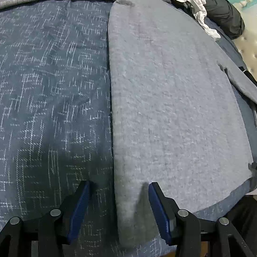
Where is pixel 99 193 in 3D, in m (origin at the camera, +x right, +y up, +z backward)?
(-0.025, -0.059, -0.120)

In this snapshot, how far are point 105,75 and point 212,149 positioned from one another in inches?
8.24

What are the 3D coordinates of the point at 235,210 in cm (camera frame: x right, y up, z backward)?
(27.8, -19.3, -24.9)

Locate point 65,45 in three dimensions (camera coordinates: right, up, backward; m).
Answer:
(-0.076, 0.108, -0.151)

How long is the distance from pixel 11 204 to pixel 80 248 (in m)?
0.074

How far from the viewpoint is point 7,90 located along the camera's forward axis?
0.101m

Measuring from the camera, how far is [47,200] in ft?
0.315

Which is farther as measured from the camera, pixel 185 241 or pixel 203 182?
pixel 203 182

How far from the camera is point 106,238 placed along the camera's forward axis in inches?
4.26

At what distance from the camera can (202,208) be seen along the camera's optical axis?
0.177m

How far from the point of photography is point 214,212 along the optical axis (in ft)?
0.654

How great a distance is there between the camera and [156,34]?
23.6cm

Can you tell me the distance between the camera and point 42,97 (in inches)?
4.68

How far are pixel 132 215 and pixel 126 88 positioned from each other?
0.132m

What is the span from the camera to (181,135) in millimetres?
184

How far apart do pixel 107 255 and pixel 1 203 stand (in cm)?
11.3

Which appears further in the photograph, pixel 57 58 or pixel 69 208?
pixel 57 58

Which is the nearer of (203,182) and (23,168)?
(23,168)

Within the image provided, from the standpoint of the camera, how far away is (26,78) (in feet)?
0.377

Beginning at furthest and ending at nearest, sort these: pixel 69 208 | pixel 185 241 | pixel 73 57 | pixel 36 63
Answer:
pixel 73 57
pixel 36 63
pixel 69 208
pixel 185 241

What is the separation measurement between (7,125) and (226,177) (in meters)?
0.356

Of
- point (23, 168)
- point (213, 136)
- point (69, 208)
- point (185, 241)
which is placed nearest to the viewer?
point (185, 241)

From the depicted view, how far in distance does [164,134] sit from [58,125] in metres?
0.115
